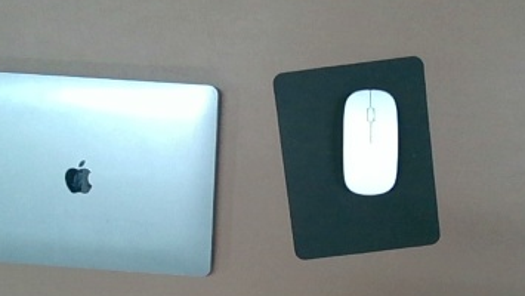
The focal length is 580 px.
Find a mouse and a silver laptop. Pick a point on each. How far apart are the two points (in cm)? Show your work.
Mouse: pixel (371, 129), depth ≈ 61.8 cm
Silver laptop: pixel (86, 173), depth ≈ 63.2 cm
Offset across the image ≈ 31.7 cm
Depth offset = 63.2 − 61.8 = 1.4 cm
Distance = √(offset across the image² + depth offset²) = √(31.7² + 1.4²) = 31.7 cm
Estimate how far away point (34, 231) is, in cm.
64.3
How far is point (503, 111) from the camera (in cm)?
62.8
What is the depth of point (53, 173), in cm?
63.3
